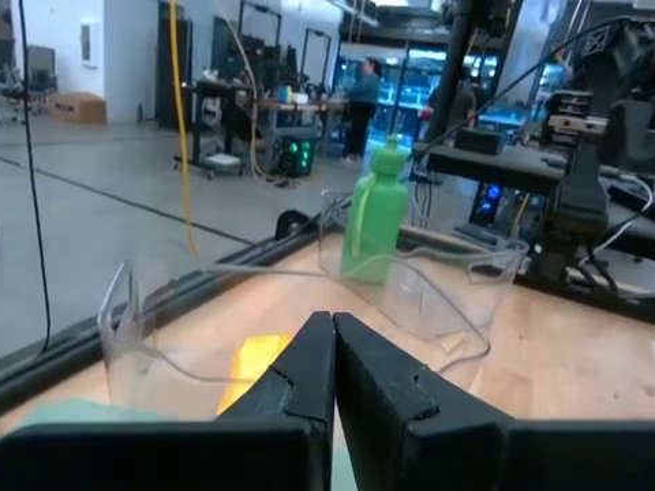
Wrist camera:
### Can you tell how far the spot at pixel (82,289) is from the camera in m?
Depth: 1.96m.

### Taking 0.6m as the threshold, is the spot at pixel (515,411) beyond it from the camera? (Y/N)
N

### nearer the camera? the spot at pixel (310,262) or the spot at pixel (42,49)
The spot at pixel (310,262) is in front.

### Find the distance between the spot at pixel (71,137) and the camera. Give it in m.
Looks like 4.78m.

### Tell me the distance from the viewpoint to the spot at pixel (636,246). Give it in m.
Depth: 0.96m.

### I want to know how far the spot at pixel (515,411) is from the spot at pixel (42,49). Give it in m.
Around 6.57m.

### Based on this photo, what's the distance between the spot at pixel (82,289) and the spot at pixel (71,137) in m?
About 3.63m.

